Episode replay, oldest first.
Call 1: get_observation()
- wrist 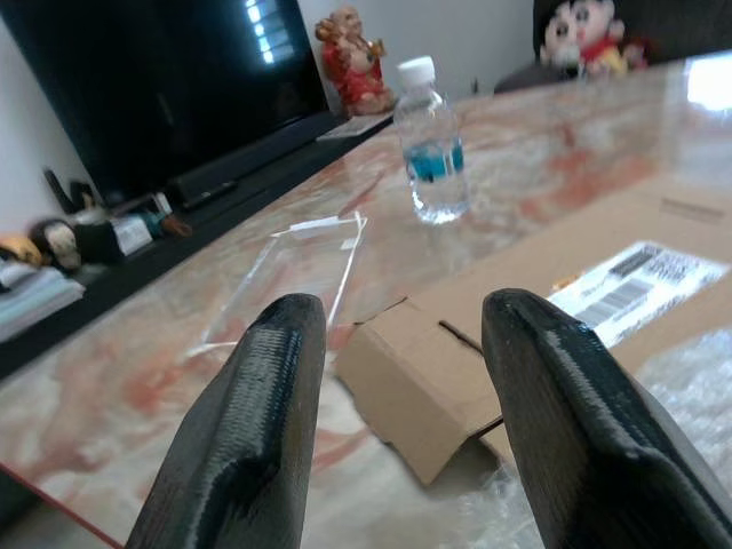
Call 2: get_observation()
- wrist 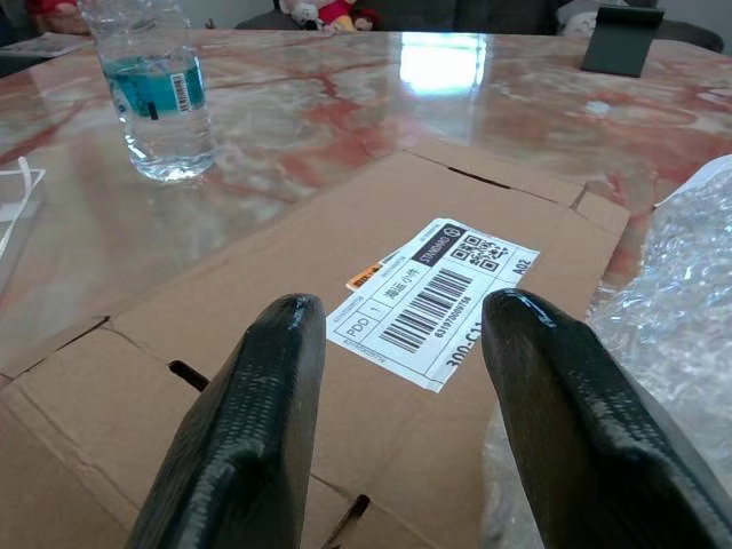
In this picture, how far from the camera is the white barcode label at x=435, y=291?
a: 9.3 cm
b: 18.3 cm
b

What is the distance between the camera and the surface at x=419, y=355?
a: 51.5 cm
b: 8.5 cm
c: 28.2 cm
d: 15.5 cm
d

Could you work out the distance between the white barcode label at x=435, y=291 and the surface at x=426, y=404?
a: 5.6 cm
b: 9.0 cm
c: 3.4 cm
a

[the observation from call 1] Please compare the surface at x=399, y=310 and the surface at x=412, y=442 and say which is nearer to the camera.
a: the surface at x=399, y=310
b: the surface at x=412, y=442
b

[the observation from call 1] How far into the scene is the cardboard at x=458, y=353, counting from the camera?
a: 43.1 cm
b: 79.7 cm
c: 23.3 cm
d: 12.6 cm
c

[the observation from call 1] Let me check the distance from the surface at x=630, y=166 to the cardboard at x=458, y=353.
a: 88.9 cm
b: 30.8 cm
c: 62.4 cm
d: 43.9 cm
b

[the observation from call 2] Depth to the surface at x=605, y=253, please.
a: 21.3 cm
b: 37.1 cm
a

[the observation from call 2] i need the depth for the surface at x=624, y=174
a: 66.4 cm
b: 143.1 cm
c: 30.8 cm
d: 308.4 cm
c

